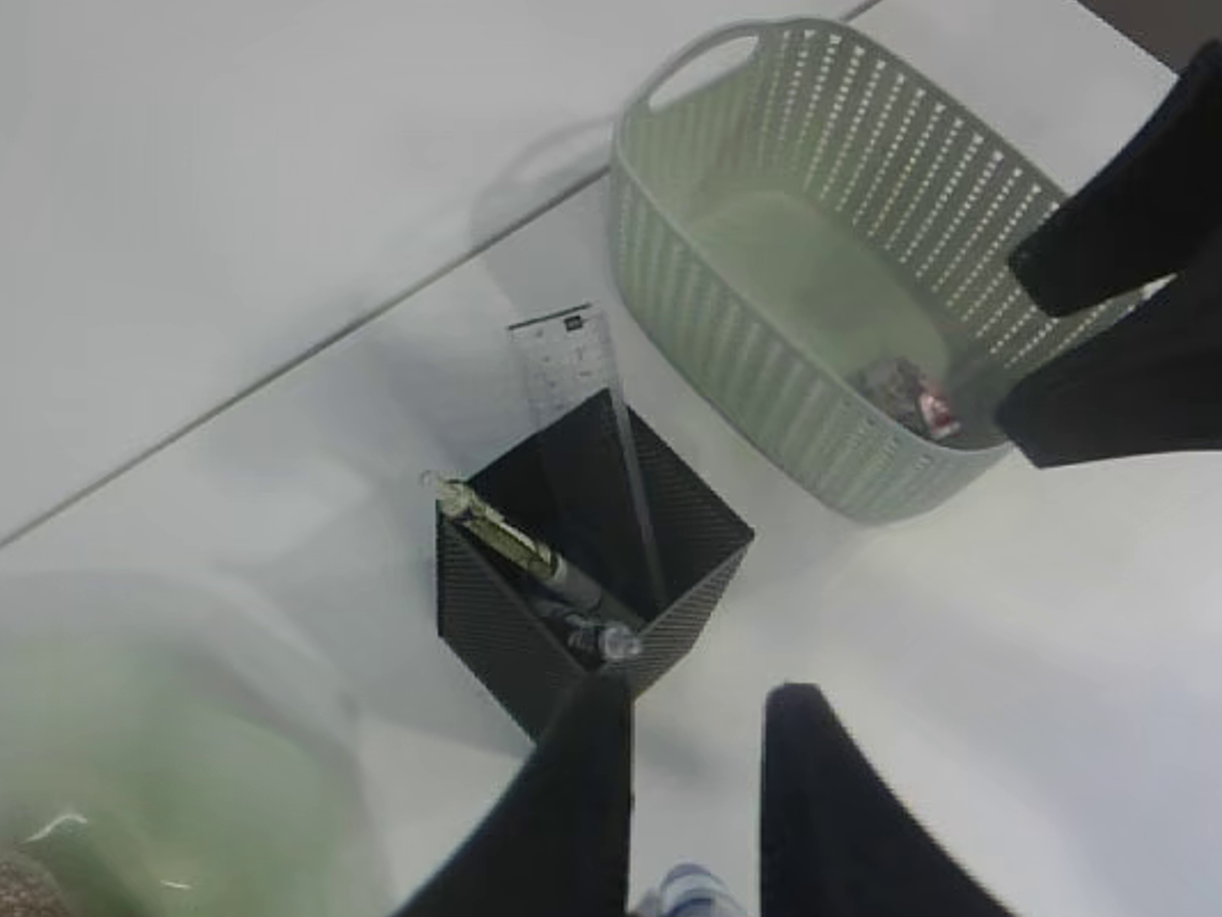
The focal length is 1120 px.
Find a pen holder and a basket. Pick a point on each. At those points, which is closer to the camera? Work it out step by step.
Pen holder: at (574, 507), depth ≈ 41.1 cm
Basket: at (819, 214), depth ≈ 57.7 cm
Depths: 41.1 < 57.7
Closer to the camera: pen holder
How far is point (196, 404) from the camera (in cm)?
46.3
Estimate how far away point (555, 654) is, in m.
0.335
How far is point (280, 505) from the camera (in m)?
0.449
